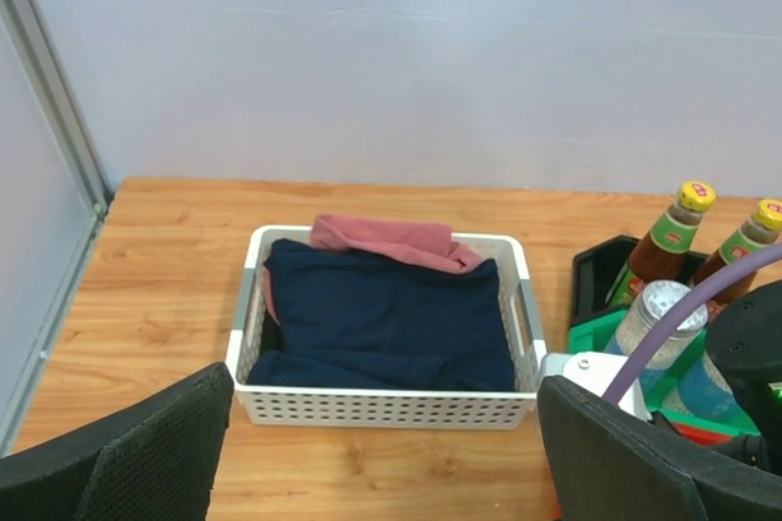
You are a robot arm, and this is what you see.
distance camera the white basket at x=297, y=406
508mm
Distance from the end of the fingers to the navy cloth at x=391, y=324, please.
415mm
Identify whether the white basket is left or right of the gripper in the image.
left
